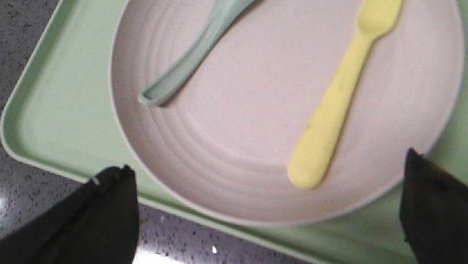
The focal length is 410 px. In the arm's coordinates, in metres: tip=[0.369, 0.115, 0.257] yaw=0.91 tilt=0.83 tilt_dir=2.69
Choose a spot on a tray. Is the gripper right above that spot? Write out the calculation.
Tray: pixel (58, 124)
Going straight down, the gripper lands at: (320, 235)
Error right in the image ≈ -0.184 m
Error up in the image ≈ 0.081 m
Image right, in the arm's axes = (cos(yaw), sin(yaw)) = (cos(0.91), sin(0.91)) = (0.614, 0.790)
Image up, in the arm's axes = (-sin(yaw), cos(yaw)) = (-0.790, 0.614)
Move = error right × image right + error up × image up = -0.184 × (0.614, 0.790) + 0.081 × (-0.790, 0.614) = (-0.177, -0.096) m
Goal = tip + move = (0.369, 0.115) + (-0.177, -0.096) = (0.192, 0.019) m
Length of the move = √((-0.177)² + (-0.096)²) = 0.201 m
Lined up (within 0.02 m)? 0.201 ≥ 0.02, so no
